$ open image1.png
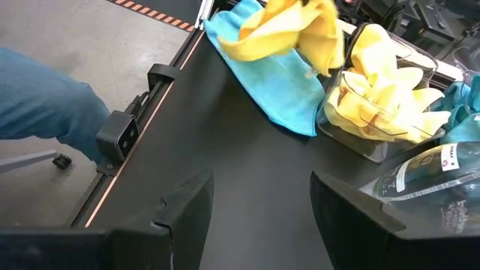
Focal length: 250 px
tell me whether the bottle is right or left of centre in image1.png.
Right.
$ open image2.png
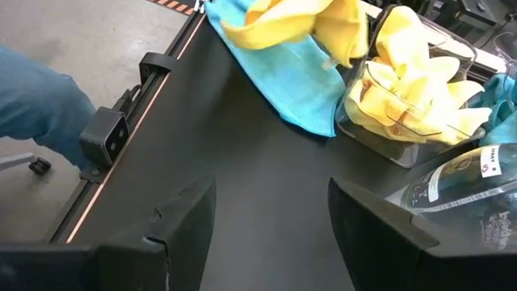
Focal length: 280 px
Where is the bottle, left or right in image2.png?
Right.
